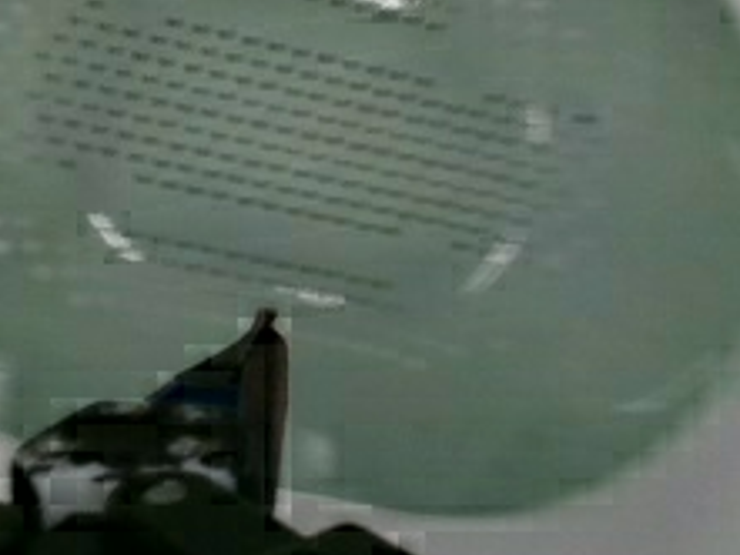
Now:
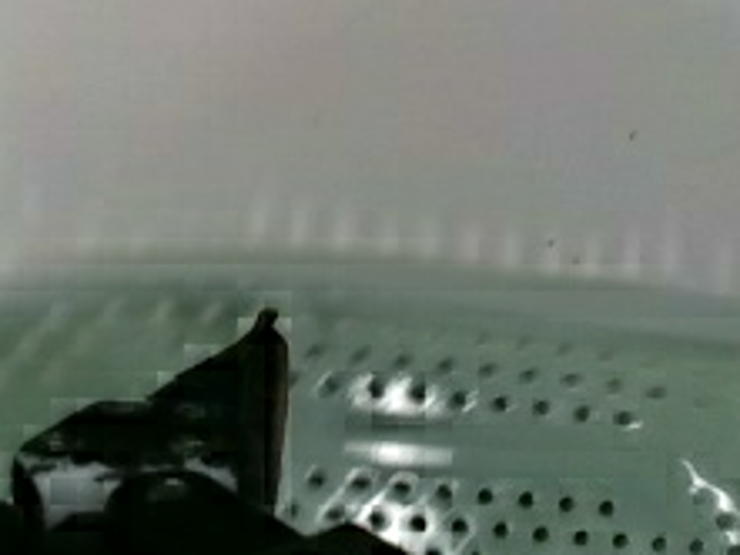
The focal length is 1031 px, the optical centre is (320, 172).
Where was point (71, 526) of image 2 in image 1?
on the gripper
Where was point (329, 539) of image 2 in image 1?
on the gripper
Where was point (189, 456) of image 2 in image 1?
on the gripper
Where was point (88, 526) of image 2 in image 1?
on the gripper
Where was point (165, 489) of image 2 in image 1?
on the gripper
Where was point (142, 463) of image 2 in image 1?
on the gripper
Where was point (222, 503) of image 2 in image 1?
on the gripper
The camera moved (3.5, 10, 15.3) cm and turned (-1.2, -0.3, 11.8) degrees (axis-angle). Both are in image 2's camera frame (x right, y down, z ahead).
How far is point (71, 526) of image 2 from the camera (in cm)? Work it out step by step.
In image 1: it moves with the camera, so can't triangulate
Depth by eye ≈ 10.5 cm
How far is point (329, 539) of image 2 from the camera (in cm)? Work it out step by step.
In image 1: it moves with the camera, so can't triangulate
Depth by eye ≈ 8.8 cm
